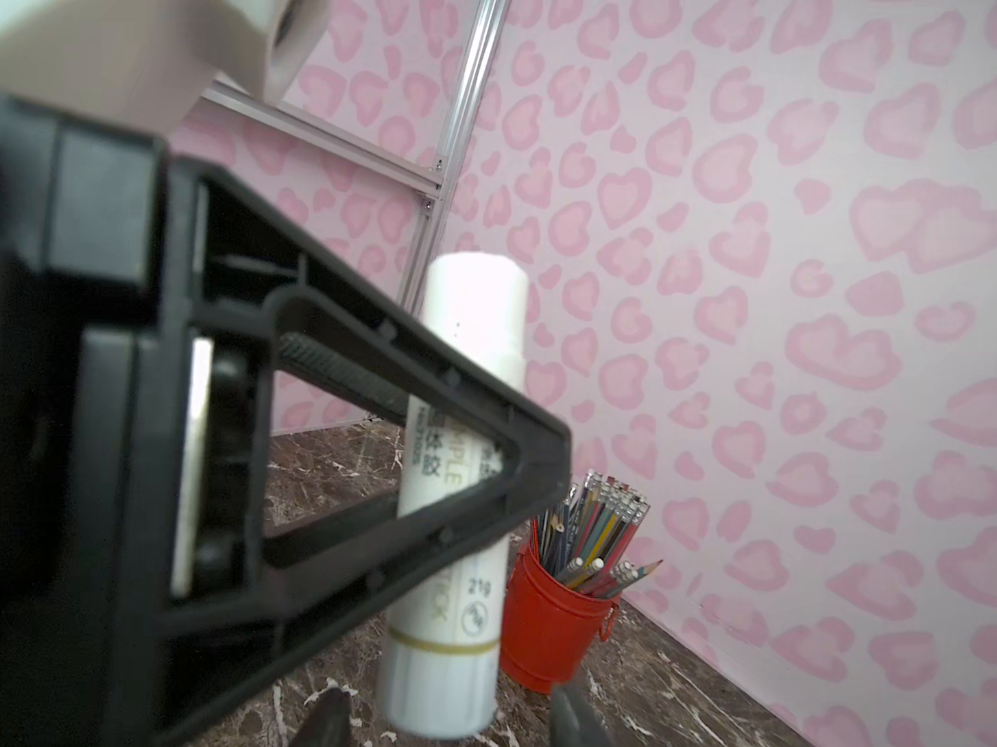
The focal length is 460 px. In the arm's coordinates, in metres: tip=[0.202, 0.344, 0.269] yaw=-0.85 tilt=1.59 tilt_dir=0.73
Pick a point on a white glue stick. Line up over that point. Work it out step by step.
White glue stick: at (445, 623)
Going straight down, the gripper lands at: (443, 676)
Gap right in the picture ≈ -0.003 m
Gap up in the picture ≈ 0.000 m
Picture right, in the arm's axes = (cos(yaw), sin(yaw)) = (cos(-0.85), sin(-0.85)) = (0.660, -0.751)
Picture up, in the arm's axes = (-sin(yaw), cos(yaw)) = (0.751, 0.660)
Move = gap right × picture right + gap up × picture up = -0.003 × (0.660, -0.751) + 0.000 × (0.751, 0.660) = (-0.002, 0.002) m
Target = tip + move = (0.202, 0.344) + (-0.002, 0.002) = (0.200, 0.346) m
Distance to move = √((-0.002)² + 0.002²) = 0.003 m
Lined up to begin with (within 0.02 m)? 0.003 < 0.02, so yes
